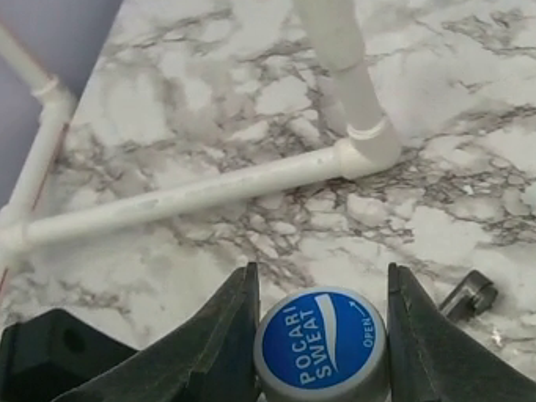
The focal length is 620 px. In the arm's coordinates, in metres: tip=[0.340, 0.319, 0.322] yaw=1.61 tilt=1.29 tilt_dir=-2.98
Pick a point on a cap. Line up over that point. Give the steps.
Cap: at (323, 339)
Where the gripper would land: (329, 284)
Offset right in the picture ≈ 0.005 m
Offset up in the picture ≈ -0.016 m
Picture right, in the arm's axes = (cos(yaw), sin(yaw)) = (cos(1.61), sin(1.61)) = (-0.039, 0.999)
Picture up, in the arm's axes = (-sin(yaw), cos(yaw)) = (-0.999, -0.039)
Move = offset right * picture right + offset up * picture up = 0.005 * (-0.039, 0.999) + (-0.016) * (-0.999, -0.039) = (0.016, 0.006) m
Target = tip + move = (0.340, 0.319) + (0.016, 0.006) = (0.356, 0.325) m
Length of the move = sqrt(0.016^2 + 0.006^2) = 0.017 m
Lined up before the move (within 0.02 m)? 0.017 < 0.02, so yes
